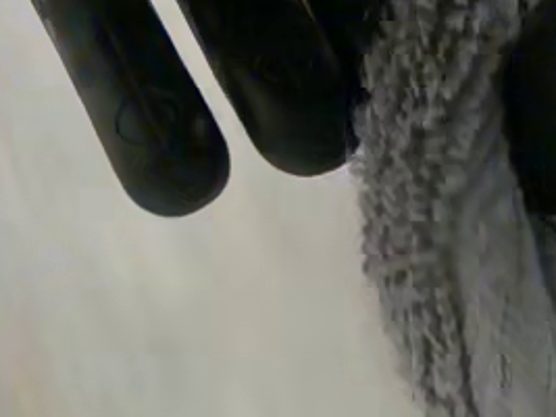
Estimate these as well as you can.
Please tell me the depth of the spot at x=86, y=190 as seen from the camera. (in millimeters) That's 549 millimeters.
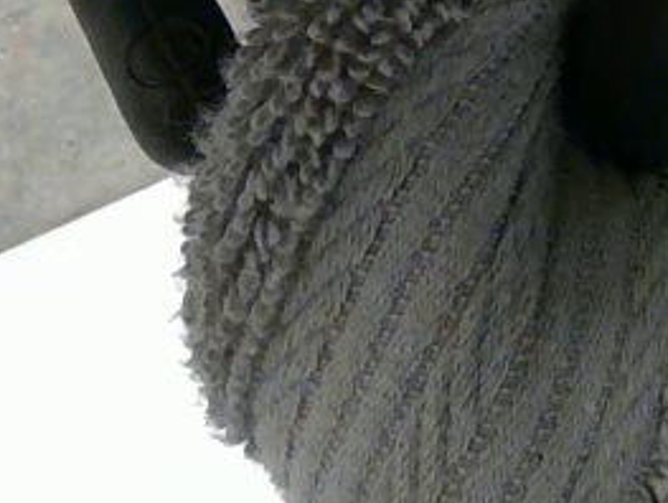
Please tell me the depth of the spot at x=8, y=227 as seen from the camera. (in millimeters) That's 717 millimeters.
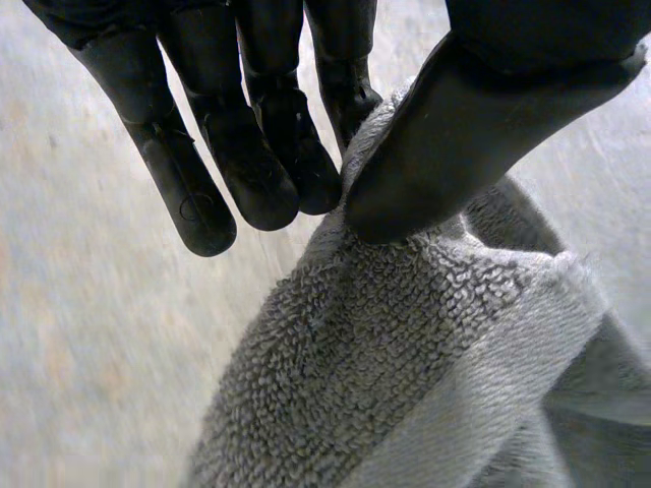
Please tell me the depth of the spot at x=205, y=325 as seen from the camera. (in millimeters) That's 572 millimeters.
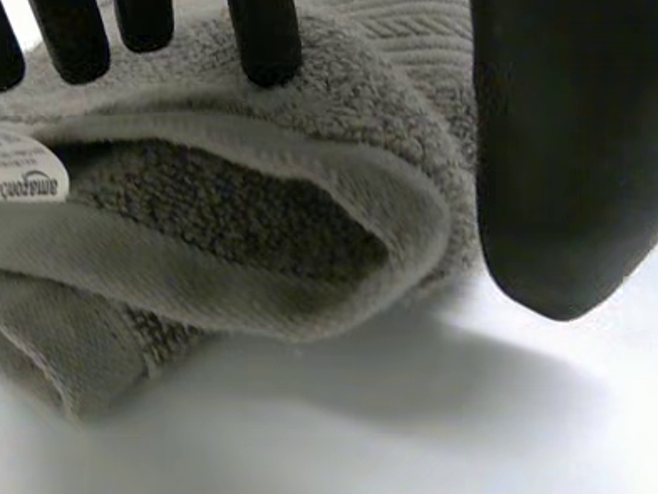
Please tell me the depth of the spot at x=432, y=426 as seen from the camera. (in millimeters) That's 192 millimeters.
